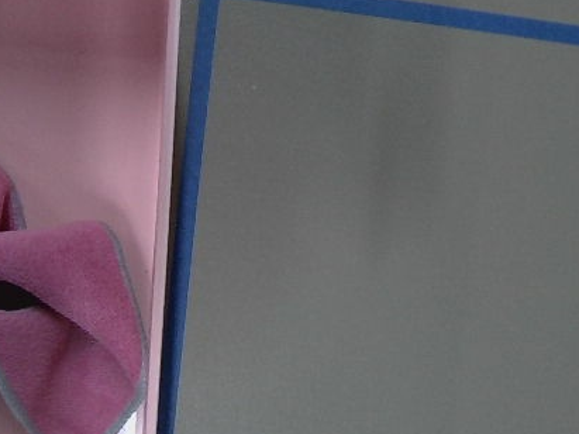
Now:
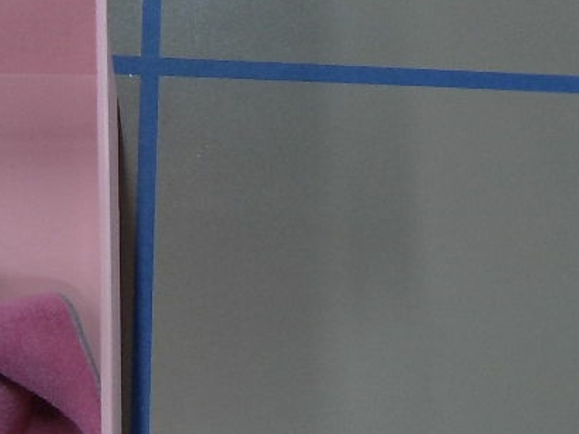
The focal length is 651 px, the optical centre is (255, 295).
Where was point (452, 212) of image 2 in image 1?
[509, 171]
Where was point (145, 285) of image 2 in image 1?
[189, 219]
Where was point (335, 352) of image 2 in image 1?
[372, 304]
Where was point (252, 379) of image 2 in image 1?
[287, 323]
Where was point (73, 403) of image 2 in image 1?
[114, 337]
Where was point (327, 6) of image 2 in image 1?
out of view
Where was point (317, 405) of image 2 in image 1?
[348, 353]
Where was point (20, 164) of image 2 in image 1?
[68, 81]
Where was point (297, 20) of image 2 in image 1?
out of view
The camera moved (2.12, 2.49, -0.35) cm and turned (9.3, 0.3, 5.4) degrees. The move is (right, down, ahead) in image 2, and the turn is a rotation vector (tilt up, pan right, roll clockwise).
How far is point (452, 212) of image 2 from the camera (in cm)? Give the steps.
In image 1: (509, 171)
Lens distortion: small
Corrected for the turn = (509, 171) rotated by (-9.3, -0.3, -5.4) degrees = (492, 256)
Parallax in y = 256 - 212 = 44 px
Pixels from centre = 256 - 295 = -39 px
Depth = (focal length * move down - pixels from centre * move ahead) / parallax = (651 * 2.49 - (-39) * (-0.35)) / 44 = (1620.99 - 13.65) / 44 = 1607.34 / 44 = 36.5 cm
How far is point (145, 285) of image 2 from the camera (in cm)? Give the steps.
In image 1: (189, 219)
Lens distortion: small
Corrected for the turn = (189, 219) rotated by (-9.3, -0.3, -5.4) degrees = (184, 332)
Parallax in y = 332 - 285 = 47 px
Pixels from centre = 332 - 295 = 37 px
Depth = (focal length * move down - pixels from centre * move ahead) / parallax = (651 * 2.49 - 37 * (-0.35)) / 47 = (1620.99 - (-12.95)) / 47 = 1633.94 / 47 = 34.8 cm
